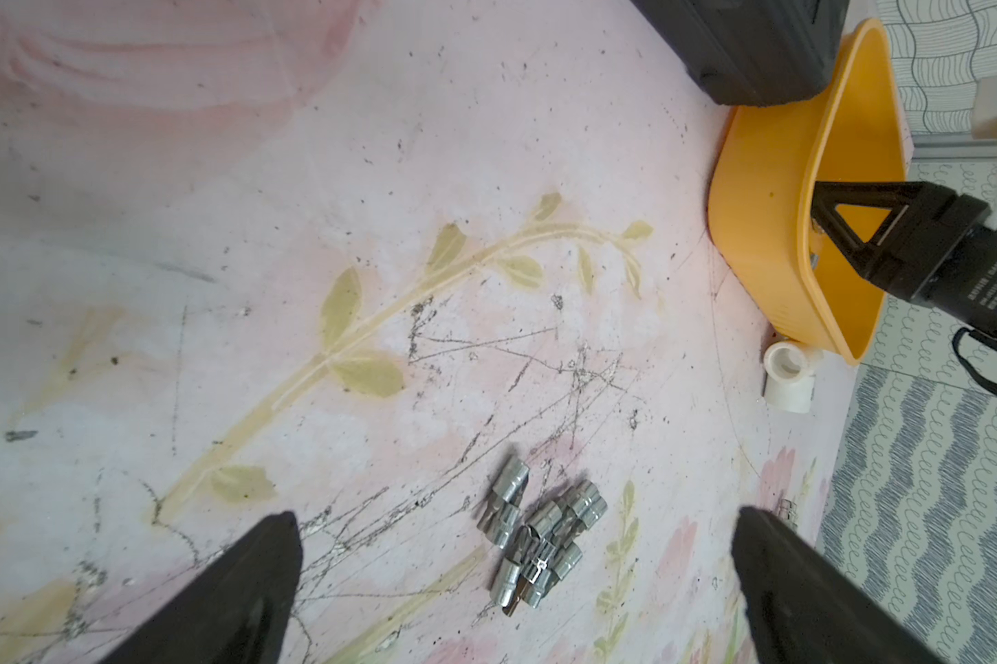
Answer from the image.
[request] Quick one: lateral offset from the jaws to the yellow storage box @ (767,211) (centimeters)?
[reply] right: 14.7 centimeters
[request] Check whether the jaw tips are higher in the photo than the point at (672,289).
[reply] no
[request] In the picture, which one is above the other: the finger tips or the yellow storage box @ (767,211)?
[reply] the yellow storage box @ (767,211)
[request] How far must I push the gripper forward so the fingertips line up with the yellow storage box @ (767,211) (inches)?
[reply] around 7.8 inches
